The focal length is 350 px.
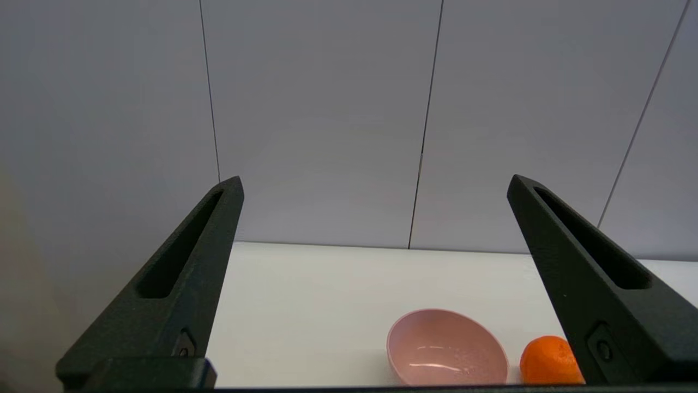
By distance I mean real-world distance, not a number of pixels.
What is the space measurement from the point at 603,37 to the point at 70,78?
2.962 ft

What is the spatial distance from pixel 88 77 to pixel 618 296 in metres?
0.772

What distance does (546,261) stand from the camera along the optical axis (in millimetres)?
101

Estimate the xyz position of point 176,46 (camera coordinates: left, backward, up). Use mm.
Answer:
(295, -579, 256)

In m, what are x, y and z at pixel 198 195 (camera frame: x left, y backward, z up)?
(0.316, -0.712, 0.013)

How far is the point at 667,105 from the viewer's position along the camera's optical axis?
62.9 cm

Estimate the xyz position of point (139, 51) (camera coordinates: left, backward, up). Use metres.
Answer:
(0.357, -0.580, 0.250)

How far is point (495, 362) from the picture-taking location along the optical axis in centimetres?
44.1

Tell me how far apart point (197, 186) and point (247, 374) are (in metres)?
0.388

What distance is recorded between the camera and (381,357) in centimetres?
51.0

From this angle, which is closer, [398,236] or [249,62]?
[249,62]

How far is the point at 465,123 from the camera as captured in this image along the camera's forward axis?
64.4 cm

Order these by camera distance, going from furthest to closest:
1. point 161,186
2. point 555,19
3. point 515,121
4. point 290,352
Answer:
1. point 161,186
2. point 515,121
3. point 555,19
4. point 290,352

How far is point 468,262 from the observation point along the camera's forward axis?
0.741 m

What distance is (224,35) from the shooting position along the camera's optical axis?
57.2cm

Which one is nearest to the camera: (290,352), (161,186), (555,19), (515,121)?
(290,352)

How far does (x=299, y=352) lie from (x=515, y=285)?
1.415 feet

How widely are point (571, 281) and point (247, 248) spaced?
2.383ft

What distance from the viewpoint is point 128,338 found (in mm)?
63

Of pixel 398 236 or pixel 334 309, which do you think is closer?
pixel 334 309

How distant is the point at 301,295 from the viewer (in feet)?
2.051

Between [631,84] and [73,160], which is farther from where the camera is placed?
[73,160]

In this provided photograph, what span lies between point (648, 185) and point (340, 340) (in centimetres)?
68.6
